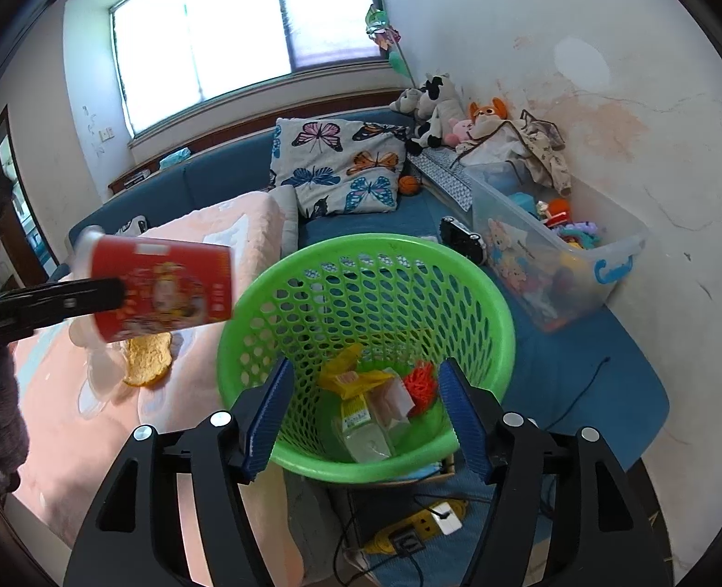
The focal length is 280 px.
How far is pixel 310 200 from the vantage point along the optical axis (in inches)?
42.60

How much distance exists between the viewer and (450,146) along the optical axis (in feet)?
3.126

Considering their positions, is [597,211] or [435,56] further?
[435,56]

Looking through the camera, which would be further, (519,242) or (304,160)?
(304,160)

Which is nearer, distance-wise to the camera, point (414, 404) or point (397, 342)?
point (414, 404)

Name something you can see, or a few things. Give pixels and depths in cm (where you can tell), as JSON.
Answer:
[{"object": "blue sofa", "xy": [216, 186], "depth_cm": 117.1}, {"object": "yellow wrapper", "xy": [350, 375], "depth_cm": 38.0}, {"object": "orange peel", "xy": [150, 357], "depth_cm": 24.7}, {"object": "red cup", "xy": [161, 290], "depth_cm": 14.3}, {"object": "yellow power strip", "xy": [419, 528]}, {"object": "clear toy bin", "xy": [558, 269]}]

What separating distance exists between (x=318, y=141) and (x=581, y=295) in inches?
42.82

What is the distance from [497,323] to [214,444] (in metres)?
0.230

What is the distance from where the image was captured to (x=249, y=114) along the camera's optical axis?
1.544 m

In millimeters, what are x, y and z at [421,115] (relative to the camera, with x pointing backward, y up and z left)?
(-1073, 796, -266)

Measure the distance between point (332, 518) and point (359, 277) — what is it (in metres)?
0.379

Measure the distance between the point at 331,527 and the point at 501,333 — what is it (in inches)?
14.21

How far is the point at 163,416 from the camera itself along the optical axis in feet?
0.672

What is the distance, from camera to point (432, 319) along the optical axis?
35.7 centimetres

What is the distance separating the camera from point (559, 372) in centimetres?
45.9

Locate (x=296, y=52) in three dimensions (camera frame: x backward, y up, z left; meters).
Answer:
(-1.399, 1.661, 0.461)

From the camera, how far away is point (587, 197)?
1.764ft

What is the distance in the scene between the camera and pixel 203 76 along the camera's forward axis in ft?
4.400
